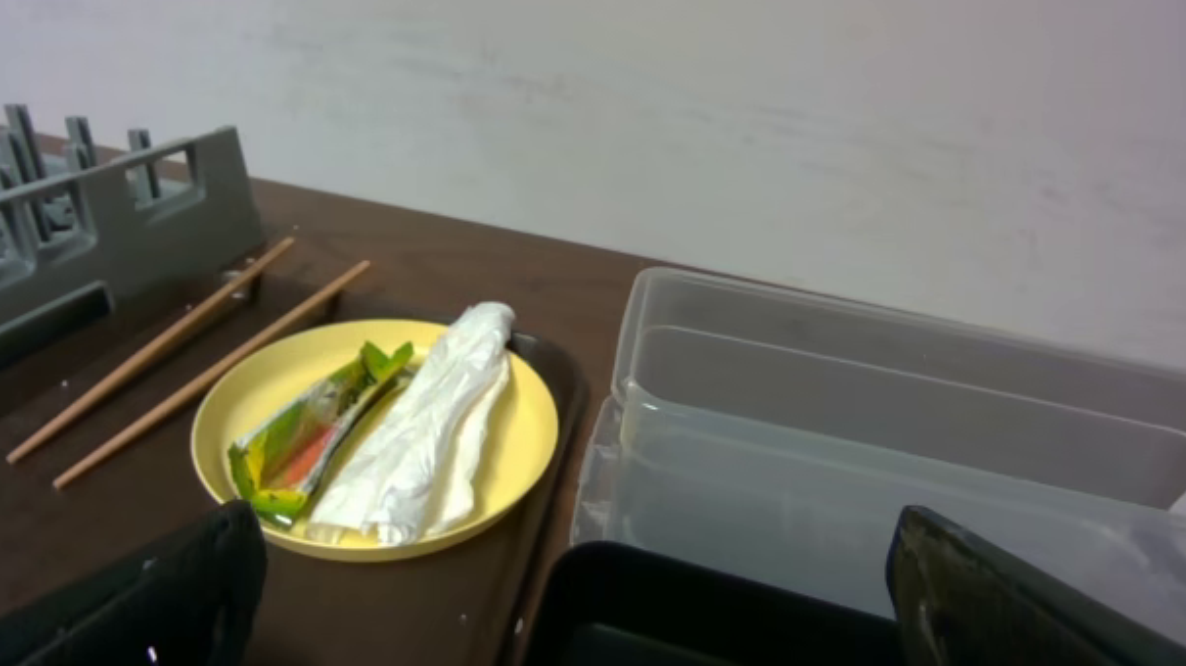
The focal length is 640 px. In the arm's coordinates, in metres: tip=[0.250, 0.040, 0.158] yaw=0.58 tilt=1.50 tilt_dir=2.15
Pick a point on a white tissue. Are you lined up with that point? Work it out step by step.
White tissue: at (413, 461)
Where the gripper would land, going straight down: below the image
Error right in the image ≈ -0.063 m
Error up in the image ≈ 0.165 m
Image right, in the arm's axes = (cos(yaw), sin(yaw)) = (cos(0.58), sin(0.58)) = (0.836, 0.548)
Image up, in the arm's axes = (-sin(yaw), cos(yaw)) = (-0.548, 0.836)
Move = error right * image right + error up * image up = -0.063 * (0.836, 0.548) + 0.165 * (-0.548, 0.836) = (-0.143, 0.103) m
Target = tip + move = (0.250, 0.040) + (-0.143, 0.103) = (0.107, 0.143) m
Distance to move = sqrt((-0.143)^2 + 0.103^2) = 0.176 m
Lined up (within 0.02 m)? 0.176 >= 0.02, so no
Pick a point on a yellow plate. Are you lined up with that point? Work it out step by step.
Yellow plate: at (306, 357)
Where the gripper would land, going straight down: below the image
Error right in the image ≈ -0.150 m
Error up in the image ≈ 0.263 m
Image right, in the arm's axes = (cos(yaw), sin(yaw)) = (cos(0.58), sin(0.58)) = (0.836, 0.548)
Image up, in the arm's axes = (-sin(yaw), cos(yaw)) = (-0.548, 0.836)
Move = error right * image right + error up * image up = -0.150 * (0.836, 0.548) + 0.263 * (-0.548, 0.836) = (-0.270, 0.138) m
Target = tip + move = (0.250, 0.040) + (-0.270, 0.138) = (-0.020, 0.178) m
Distance to move = sqrt((-0.270)^2 + 0.138^2) = 0.303 m
Lined up (within 0.02 m)? 0.303 >= 0.02, so no
